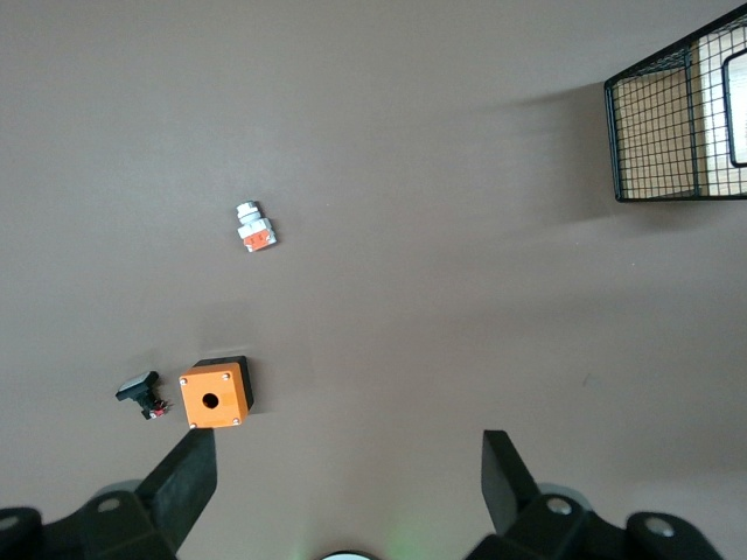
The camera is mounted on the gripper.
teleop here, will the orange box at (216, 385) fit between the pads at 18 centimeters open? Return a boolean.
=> true
